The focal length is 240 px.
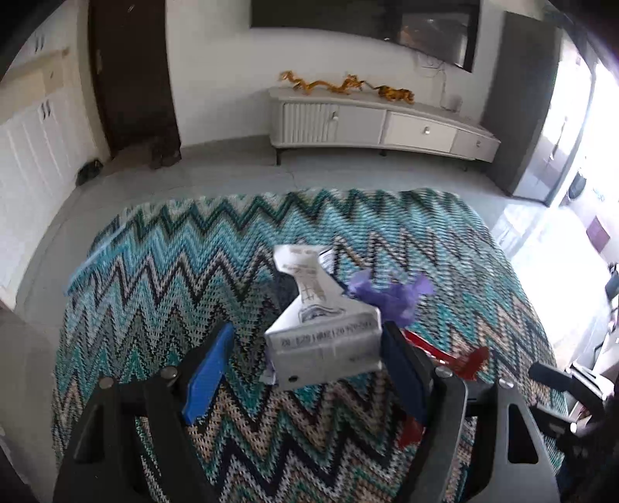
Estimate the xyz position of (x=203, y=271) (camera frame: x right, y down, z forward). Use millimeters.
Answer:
(-103, 11, 224)

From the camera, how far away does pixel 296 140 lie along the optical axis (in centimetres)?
116.6

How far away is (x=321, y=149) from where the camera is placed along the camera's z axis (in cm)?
140.5

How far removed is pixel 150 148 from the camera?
1.499 m

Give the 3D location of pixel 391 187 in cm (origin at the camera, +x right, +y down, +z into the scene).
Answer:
(46.3, -39.9, 119.2)

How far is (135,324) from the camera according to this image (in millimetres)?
179

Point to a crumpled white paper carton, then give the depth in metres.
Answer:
[323, 337], 0.102 metres

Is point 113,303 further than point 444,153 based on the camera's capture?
No

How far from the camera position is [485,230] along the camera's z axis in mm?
296

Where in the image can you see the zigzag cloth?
[174, 271]

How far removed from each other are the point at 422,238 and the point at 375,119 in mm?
1174

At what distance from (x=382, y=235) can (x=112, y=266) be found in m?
0.330

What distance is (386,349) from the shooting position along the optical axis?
0.100m

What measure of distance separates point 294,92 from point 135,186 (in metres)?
1.115

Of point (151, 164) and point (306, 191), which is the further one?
point (151, 164)

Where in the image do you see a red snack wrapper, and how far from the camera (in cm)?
[472,366], 11.2 cm

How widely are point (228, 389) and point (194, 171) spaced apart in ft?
4.529

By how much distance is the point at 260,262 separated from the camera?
23.7 cm

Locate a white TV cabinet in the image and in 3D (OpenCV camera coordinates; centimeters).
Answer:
(383, 124), at (44.5, -78.8, 115.8)

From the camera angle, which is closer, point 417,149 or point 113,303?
point 113,303

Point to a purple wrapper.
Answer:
[391, 296]

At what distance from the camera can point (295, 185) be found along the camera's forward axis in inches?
45.05
